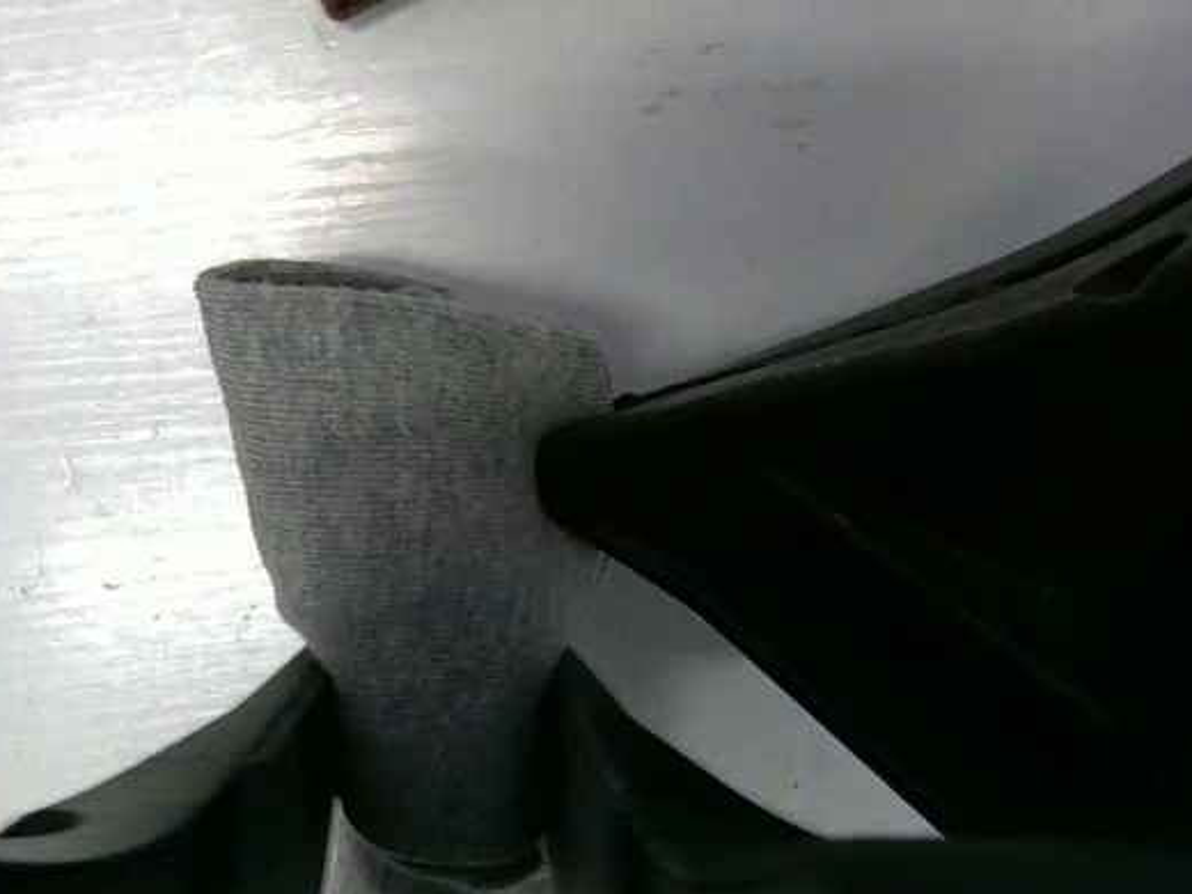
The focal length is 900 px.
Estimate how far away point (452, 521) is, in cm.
11.6
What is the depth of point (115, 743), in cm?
18.0
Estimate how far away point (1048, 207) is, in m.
0.142
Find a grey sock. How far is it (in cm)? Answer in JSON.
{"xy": [390, 411], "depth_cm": 11.1}
